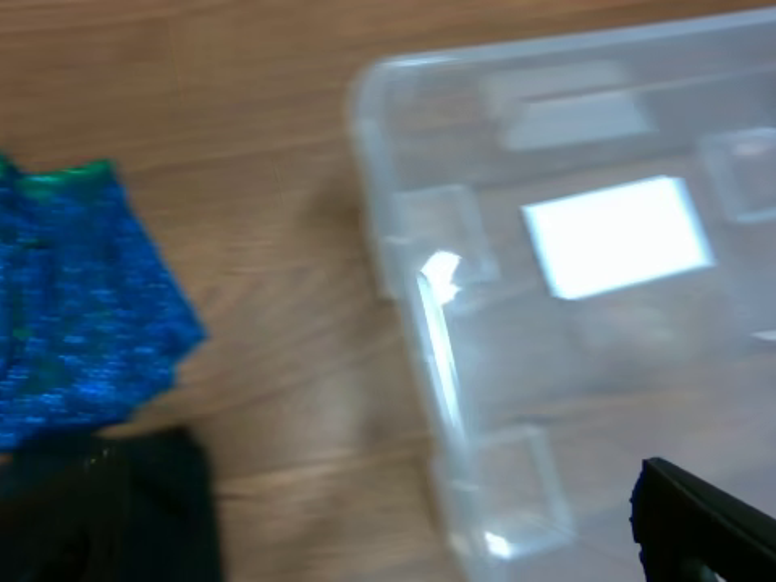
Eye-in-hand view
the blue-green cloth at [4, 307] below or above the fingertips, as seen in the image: above
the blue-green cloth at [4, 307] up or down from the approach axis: down
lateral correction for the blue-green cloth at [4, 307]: left
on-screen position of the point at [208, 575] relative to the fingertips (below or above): below
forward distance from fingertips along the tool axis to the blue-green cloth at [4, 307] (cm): 20.8
